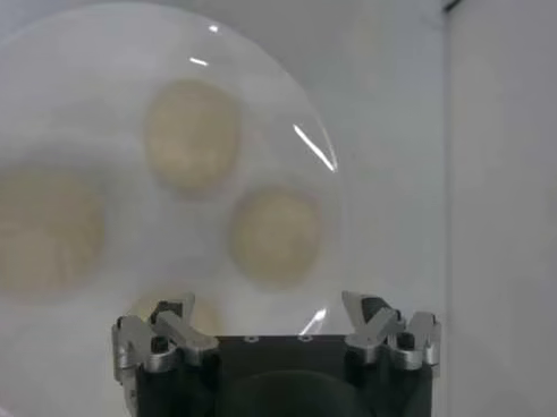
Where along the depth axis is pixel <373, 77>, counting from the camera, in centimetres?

42.8 centimetres.

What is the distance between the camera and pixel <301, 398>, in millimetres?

124 millimetres.

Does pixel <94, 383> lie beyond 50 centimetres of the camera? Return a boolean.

False

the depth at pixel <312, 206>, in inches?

14.3 inches.

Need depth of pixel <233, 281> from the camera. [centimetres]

31.3 centimetres.

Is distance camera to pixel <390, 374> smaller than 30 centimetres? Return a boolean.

True

